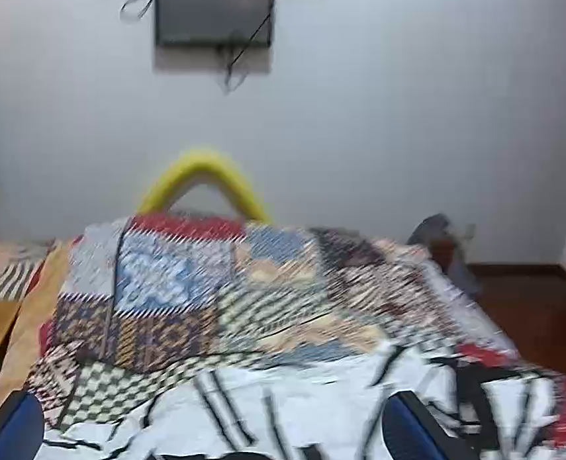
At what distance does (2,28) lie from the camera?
1138 millimetres

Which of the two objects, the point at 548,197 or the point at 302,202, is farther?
the point at 548,197

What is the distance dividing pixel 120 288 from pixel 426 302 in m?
0.624

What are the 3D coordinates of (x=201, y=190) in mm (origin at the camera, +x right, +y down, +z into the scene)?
(-306, -154, 1529)

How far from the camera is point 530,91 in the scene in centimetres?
166.5

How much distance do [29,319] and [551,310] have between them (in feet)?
8.581

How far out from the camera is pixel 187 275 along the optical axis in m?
0.760

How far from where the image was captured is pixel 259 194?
159.8 cm

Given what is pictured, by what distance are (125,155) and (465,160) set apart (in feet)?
4.762

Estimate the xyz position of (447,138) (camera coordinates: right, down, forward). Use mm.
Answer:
(731, -415, 1670)

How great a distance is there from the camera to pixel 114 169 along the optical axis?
1438mm

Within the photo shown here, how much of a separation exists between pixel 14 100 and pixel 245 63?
0.884 m

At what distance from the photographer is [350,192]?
5.483 ft

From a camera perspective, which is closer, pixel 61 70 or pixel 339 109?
pixel 61 70

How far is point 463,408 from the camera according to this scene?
46.6 centimetres

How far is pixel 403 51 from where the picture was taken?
149.8cm

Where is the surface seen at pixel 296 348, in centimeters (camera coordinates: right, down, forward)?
(2.4, 18.5, 62.5)

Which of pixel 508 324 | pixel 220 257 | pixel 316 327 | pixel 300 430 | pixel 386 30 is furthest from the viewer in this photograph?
pixel 508 324

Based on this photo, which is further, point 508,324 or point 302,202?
point 508,324

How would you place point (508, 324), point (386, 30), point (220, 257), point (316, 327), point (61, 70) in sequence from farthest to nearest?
point (508, 324)
point (386, 30)
point (61, 70)
point (220, 257)
point (316, 327)

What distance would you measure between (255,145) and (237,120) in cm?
12.0

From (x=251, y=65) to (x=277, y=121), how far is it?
0.232 metres

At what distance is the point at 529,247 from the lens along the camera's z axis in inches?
79.24
